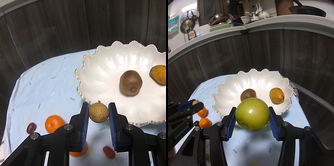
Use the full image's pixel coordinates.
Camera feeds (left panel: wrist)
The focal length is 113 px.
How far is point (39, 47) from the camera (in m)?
0.489
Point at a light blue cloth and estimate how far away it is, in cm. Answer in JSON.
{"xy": [45, 84], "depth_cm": 33.9}
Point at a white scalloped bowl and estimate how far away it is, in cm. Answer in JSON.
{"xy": [99, 70], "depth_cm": 33.9}
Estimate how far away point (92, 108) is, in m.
0.112
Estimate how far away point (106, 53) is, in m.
0.353
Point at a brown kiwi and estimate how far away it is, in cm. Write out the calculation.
Location: (130, 85)
Opposite edges: (119, 82), (142, 84)
Apparent span = √((142 - 119)² + (84 - 82)²) = 23 px
Physical span ≈ 5.4 cm
Distance = focal length × physical span / apparent span = 113 × 5.4 / 23 = 26.5 cm
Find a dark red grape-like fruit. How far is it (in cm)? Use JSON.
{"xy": [31, 127], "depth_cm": 21.7}
